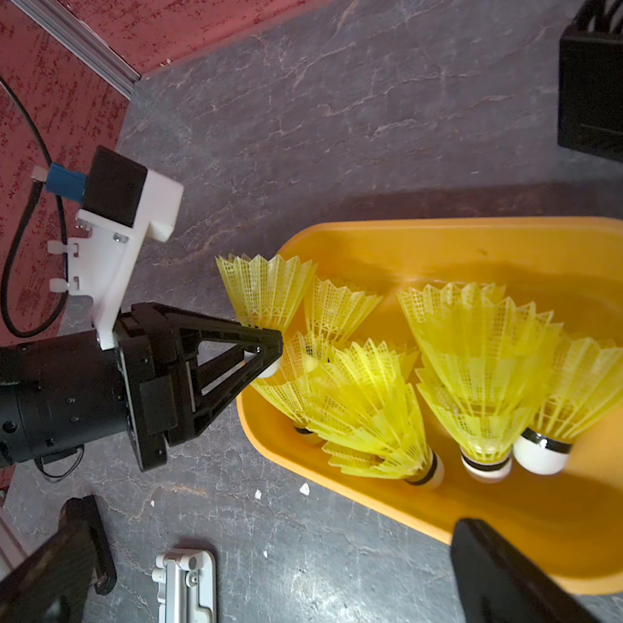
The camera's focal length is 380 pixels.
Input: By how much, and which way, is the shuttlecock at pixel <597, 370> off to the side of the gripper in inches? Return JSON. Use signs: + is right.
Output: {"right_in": 6.1}
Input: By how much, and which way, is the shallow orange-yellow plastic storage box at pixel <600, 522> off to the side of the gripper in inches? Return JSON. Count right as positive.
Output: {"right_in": 6.9}
